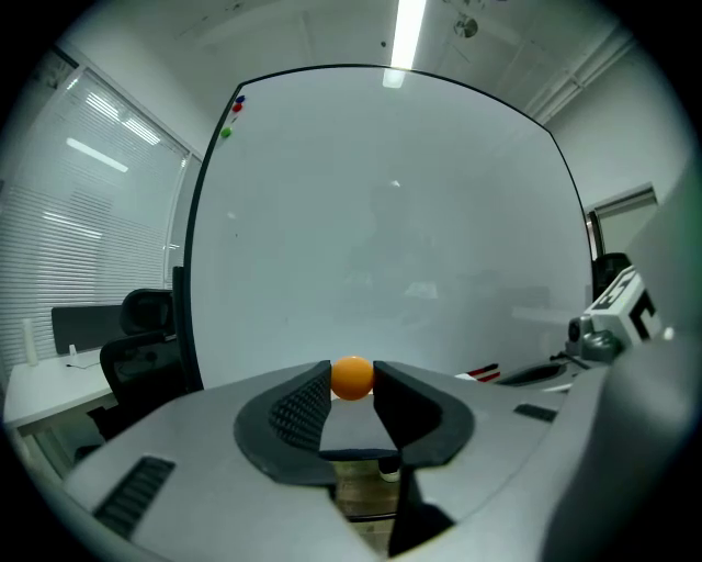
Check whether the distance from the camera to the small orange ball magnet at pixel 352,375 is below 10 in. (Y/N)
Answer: Y
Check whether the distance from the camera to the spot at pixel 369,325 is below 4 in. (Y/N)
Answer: N
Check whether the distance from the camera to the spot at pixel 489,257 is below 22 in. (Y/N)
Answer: Y
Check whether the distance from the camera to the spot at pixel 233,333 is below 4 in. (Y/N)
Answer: N
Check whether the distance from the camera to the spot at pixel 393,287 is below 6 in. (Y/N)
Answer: N
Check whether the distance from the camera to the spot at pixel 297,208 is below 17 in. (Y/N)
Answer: Y
